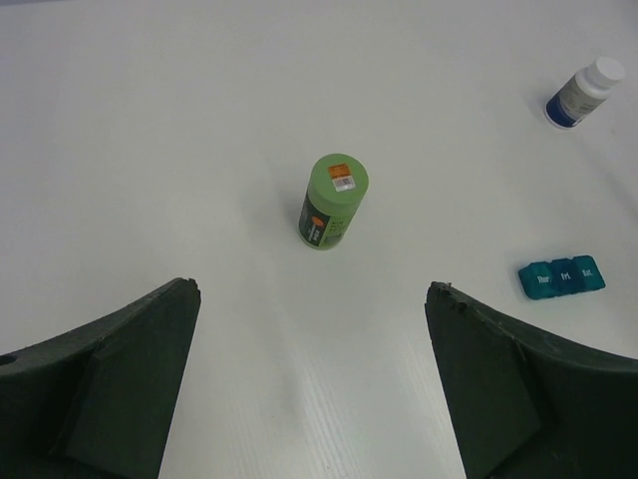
- Say whether point x=236, y=365 is located less than 70 centimeters from the camera that shot this. (Y/N)
- Y
- Compute the norm of the vector from point x=316, y=189 to point x=337, y=33. Reply in plain English.
- I get 33.7 centimeters.
- Camera distance of point x=265, y=65? Reply in plain English.
- Approximately 50.3 centimeters.
- the depth at point x=337, y=33? Reply in plain English.
- 54.6 centimeters or so.
- What's the as-the-crow-flies distance from point x=236, y=365 to point x=108, y=343? Reply in plain English.
- Straight line: 28.5 centimeters.
- From the camera's point of view, which is nearer: point x=139, y=346 or point x=469, y=58? Reply in plain English.
- Should be point x=139, y=346.
- Looking at this photo, what's the depth of point x=316, y=189? Reply in plain English.
- Close to 32.0 centimeters.
